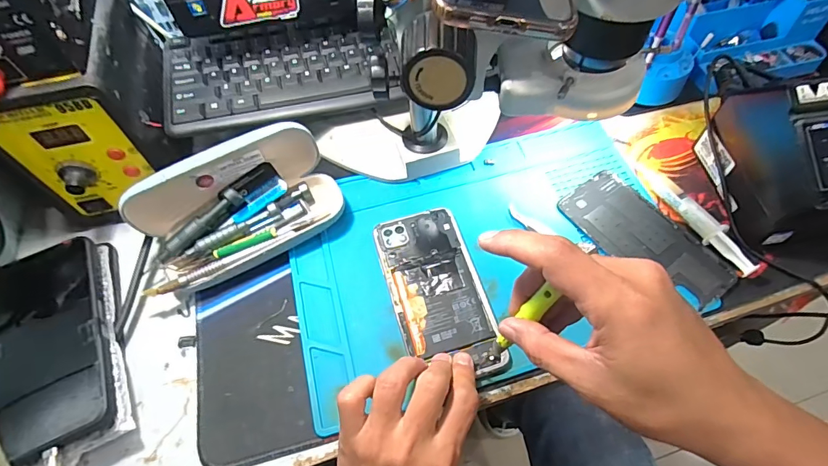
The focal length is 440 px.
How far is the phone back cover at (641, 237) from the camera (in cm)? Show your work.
Edge pixels: (576, 187), (720, 297)
Physical span across the view ≈ 16.7 cm
Span in pixels = √((720 - 576)² + (297 - 187)²) = 181 px
Depth = focal length × physical span / span in pixels = 440 × 16.7 / 181 = 40.6 cm
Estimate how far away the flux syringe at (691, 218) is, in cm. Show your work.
Edge pixels: (634, 162), (759, 274)
Physical span across the view ≈ 15.5 cm
Span in pixels = √((759 - 634)² + (274 - 162)²) = 168 px
Depth = focal length × physical span / span in pixels = 440 × 15.5 / 168 = 40.6 cm
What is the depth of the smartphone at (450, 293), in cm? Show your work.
Edge pixels: (417, 212), (482, 379)
Physical span across the view ≈ 14.9 cm
Span in pixels = √((482 - 417)² + (379 - 212)²) = 179 px
Depth = focal length × physical span / span in pixels = 440 × 14.9 / 179 = 36.6 cm
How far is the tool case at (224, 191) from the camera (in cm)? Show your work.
Edge pixels: (144, 293), (343, 199)
Physical span across the view ≈ 18.8 cm
Span in pixels = √((343 - 144)² + (293 - 199)²) = 220 px
Depth = focal length × physical span / span in pixels = 440 × 18.8 / 220 = 37.6 cm
